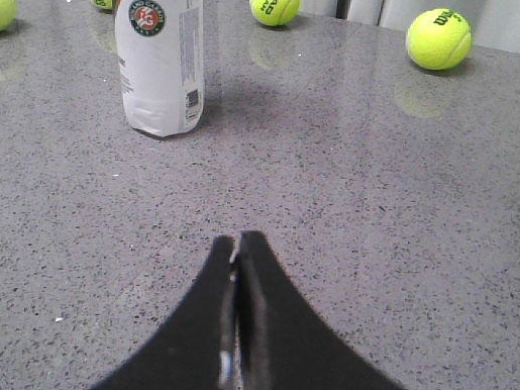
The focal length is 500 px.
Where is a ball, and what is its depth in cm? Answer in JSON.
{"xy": [439, 38], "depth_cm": 53.7}
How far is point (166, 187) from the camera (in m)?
0.393
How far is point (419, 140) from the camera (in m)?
0.456
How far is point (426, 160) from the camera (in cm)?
43.2
